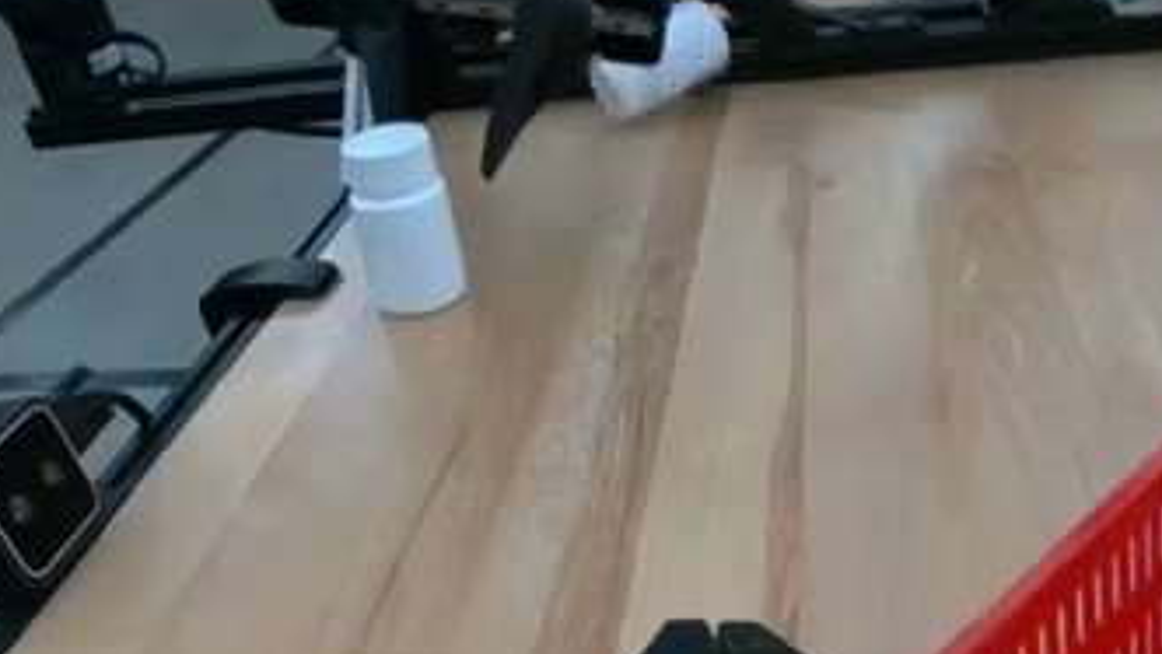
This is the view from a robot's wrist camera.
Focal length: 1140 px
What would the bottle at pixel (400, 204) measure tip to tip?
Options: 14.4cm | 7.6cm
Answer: 7.6cm
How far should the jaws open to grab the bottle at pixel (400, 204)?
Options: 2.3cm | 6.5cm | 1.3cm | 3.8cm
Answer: 3.8cm
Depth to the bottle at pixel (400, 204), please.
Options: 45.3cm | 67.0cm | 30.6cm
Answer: 45.3cm
